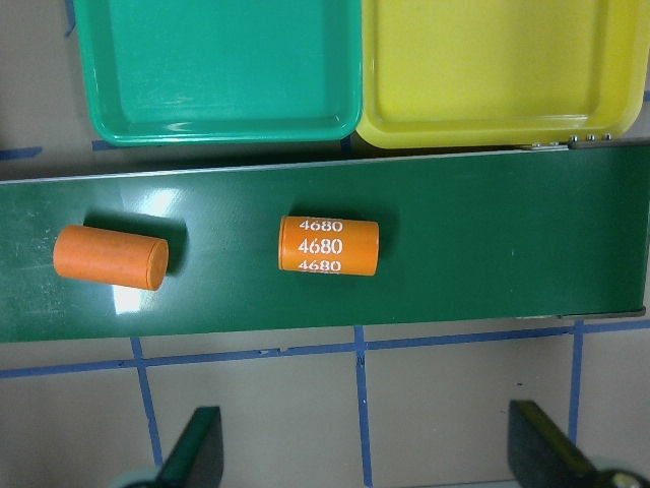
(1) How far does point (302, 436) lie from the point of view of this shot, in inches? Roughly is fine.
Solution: Point (302, 436) sits about 21 in away.
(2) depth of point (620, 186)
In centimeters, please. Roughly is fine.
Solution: 40 cm or so.
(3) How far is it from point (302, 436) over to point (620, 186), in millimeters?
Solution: About 414 mm.
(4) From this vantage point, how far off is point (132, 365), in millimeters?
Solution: 523 mm, roughly.
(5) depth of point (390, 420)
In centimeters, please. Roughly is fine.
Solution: I'd estimate 54 cm.
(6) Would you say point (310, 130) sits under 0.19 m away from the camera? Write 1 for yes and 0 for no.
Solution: 0
